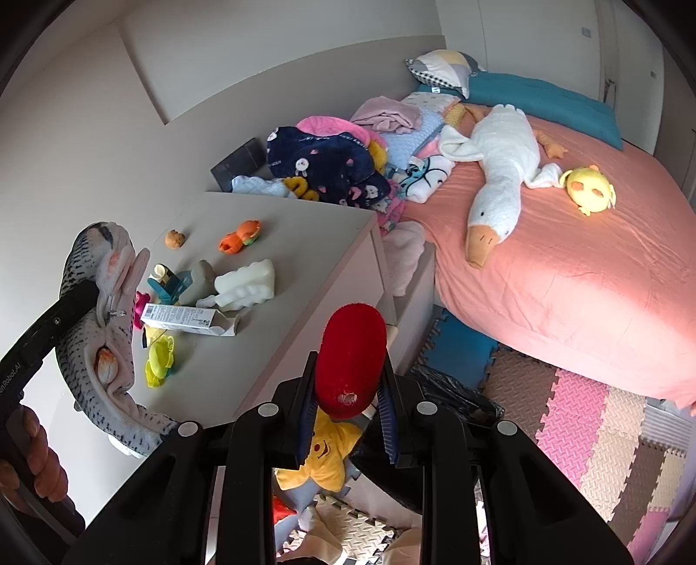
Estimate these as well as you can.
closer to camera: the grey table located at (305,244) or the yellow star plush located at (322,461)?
the grey table
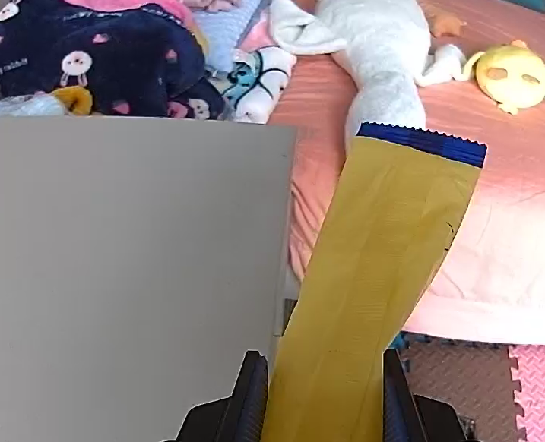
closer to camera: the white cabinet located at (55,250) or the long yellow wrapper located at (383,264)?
the long yellow wrapper
